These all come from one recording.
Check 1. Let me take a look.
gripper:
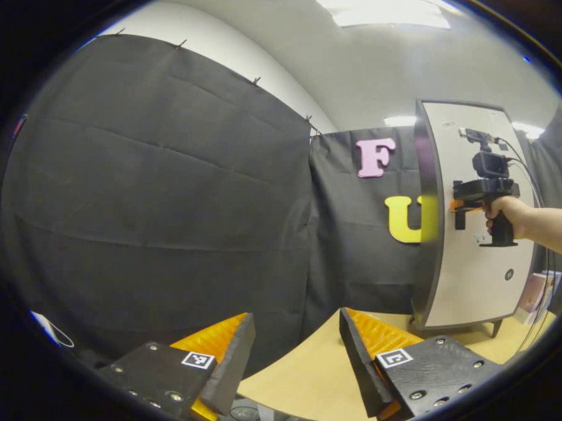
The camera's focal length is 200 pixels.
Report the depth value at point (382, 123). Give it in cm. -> 278 cm
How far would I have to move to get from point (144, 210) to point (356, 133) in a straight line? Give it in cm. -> 149 cm
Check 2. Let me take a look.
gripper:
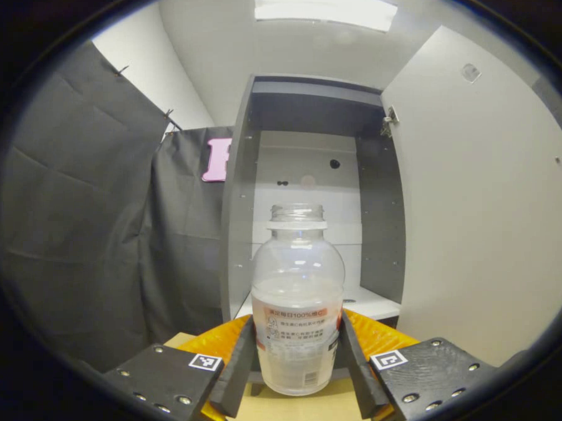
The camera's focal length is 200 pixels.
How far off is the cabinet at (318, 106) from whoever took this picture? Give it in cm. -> 51 cm
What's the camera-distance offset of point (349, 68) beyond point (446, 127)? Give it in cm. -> 145 cm
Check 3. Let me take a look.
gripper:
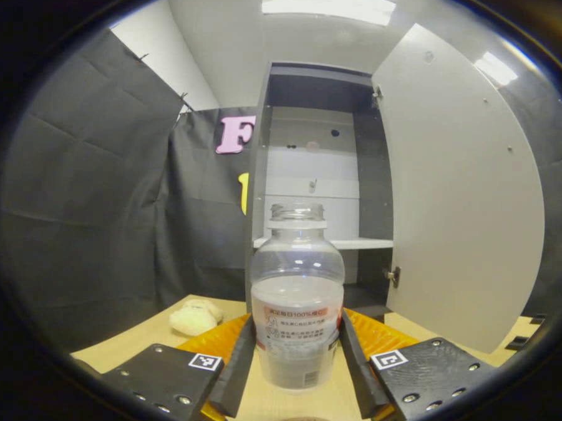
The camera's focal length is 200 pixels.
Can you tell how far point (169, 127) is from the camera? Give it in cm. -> 113 cm
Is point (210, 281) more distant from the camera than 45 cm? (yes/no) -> yes
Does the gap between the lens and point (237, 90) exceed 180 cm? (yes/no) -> yes
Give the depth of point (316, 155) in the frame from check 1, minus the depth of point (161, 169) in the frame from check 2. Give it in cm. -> 38 cm
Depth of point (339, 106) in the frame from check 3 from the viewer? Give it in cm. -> 74 cm
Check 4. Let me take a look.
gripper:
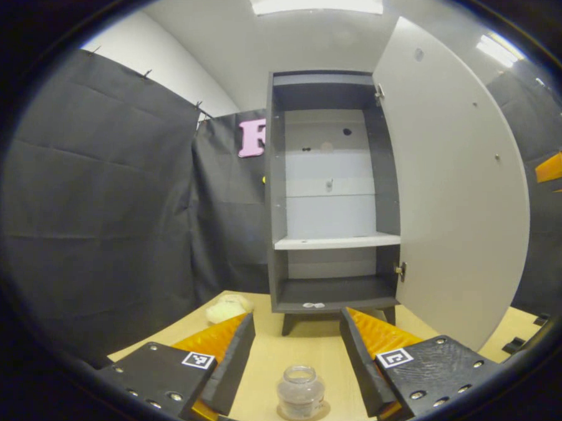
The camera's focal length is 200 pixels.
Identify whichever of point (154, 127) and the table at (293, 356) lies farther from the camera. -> point (154, 127)
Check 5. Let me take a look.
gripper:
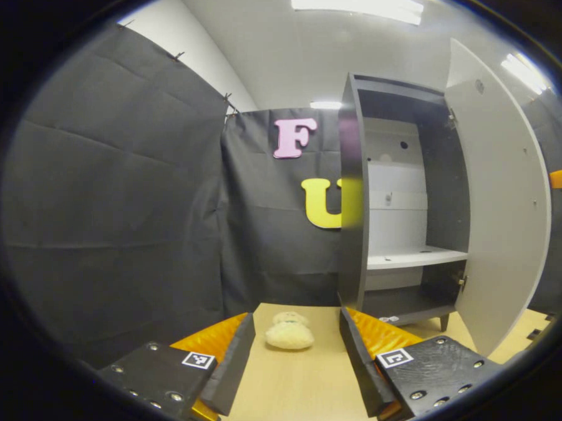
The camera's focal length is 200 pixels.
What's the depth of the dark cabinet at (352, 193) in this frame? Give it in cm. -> 57 cm
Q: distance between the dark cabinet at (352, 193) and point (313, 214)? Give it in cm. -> 52 cm
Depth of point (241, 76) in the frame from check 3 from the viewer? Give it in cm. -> 221 cm
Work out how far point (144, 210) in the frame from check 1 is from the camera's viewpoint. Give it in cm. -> 55 cm
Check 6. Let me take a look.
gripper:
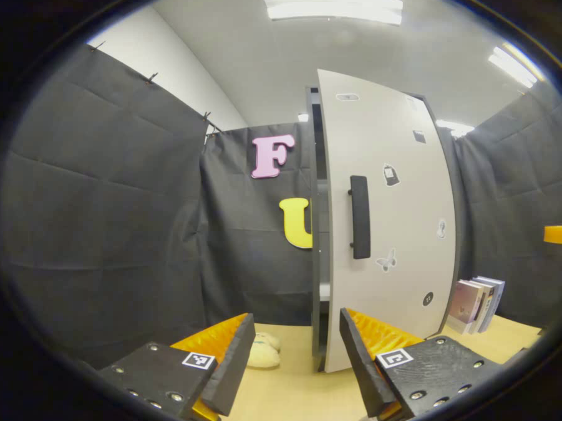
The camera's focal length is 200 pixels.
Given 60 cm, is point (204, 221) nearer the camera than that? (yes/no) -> no
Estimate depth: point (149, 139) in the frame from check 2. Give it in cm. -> 100 cm
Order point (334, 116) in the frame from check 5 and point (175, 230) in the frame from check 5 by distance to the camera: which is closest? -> point (175, 230) in the frame from check 5
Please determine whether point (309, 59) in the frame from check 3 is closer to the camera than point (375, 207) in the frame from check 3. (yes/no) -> no
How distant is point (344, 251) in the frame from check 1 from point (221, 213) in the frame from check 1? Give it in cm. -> 71 cm
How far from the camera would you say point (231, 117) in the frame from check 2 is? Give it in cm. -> 287 cm
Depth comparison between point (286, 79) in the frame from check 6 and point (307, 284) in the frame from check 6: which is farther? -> point (286, 79) in the frame from check 6
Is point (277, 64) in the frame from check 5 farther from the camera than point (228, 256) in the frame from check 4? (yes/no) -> yes
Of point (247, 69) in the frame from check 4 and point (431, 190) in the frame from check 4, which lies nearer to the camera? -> point (431, 190) in the frame from check 4
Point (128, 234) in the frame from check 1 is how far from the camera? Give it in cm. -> 50 cm
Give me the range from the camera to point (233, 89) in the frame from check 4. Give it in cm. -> 257 cm
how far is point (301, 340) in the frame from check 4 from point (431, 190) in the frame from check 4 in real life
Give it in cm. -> 59 cm
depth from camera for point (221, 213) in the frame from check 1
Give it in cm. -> 83 cm
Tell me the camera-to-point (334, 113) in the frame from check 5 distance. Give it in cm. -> 123 cm
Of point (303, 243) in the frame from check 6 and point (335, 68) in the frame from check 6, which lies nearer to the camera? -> point (303, 243) in the frame from check 6
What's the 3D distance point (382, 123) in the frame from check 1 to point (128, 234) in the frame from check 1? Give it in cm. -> 364 cm
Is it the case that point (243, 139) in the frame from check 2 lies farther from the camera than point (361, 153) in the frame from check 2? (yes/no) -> no
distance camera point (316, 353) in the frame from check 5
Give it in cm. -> 46 cm
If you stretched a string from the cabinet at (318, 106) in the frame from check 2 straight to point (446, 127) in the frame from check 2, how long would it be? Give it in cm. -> 38 cm
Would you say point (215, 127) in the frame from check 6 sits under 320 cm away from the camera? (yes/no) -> yes
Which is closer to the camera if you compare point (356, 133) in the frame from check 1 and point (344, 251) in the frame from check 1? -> point (344, 251) in the frame from check 1
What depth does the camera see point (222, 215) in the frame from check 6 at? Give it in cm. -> 113 cm
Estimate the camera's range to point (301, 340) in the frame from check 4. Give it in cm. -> 49 cm
